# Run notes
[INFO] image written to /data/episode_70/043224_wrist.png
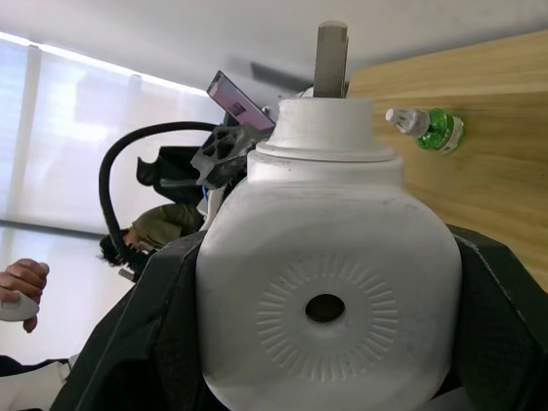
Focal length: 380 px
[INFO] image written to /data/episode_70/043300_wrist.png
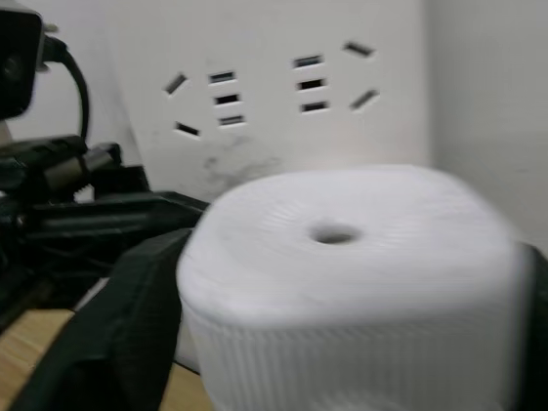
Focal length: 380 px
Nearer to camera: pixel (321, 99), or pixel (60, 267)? pixel (321, 99)
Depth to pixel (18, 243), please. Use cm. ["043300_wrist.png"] 12.7 centimeters
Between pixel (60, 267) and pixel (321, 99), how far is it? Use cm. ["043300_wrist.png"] 10.3 centimeters
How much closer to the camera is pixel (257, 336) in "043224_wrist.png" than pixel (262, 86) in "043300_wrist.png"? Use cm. 3.0 centimeters
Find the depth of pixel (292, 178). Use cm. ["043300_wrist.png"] 9.7 centimeters
